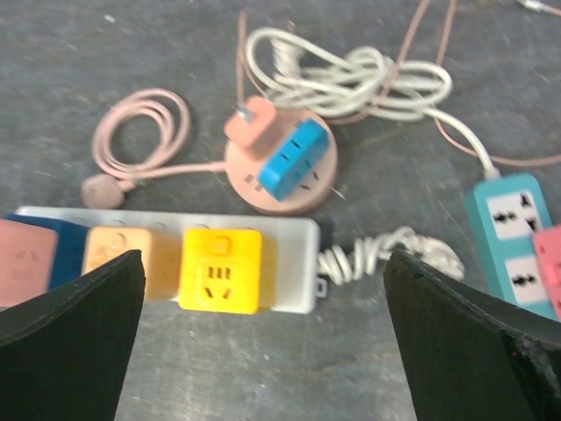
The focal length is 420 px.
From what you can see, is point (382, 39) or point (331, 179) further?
point (382, 39)

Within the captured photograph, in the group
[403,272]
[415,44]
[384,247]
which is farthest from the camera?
[415,44]

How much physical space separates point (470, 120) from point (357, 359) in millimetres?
234

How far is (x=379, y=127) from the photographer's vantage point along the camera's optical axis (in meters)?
0.392

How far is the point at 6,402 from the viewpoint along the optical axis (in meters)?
0.070

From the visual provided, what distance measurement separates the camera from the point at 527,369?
0.224 feet

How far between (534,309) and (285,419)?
0.215 meters

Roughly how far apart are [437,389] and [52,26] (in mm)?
561

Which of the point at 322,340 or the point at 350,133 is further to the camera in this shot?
the point at 350,133

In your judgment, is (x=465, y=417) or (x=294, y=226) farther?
(x=294, y=226)

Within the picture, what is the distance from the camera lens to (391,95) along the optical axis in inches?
15.12

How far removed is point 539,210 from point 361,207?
13.7 cm

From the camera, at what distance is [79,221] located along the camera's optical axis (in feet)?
1.299

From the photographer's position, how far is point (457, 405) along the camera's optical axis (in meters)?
0.094

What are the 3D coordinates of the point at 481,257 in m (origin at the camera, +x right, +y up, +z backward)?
(0.167, -0.039, -0.351)

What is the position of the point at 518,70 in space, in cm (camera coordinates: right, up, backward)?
(21.5, 12.7, -38.1)

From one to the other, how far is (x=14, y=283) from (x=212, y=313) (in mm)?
163

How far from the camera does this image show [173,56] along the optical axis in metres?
0.448

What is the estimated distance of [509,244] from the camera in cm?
32.3

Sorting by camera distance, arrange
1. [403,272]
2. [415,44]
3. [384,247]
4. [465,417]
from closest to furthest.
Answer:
[465,417] → [403,272] → [384,247] → [415,44]

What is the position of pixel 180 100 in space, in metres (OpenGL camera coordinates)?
(-0.103, 0.112, -0.424)

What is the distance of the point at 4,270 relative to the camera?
0.915ft

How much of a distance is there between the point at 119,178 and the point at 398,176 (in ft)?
0.866
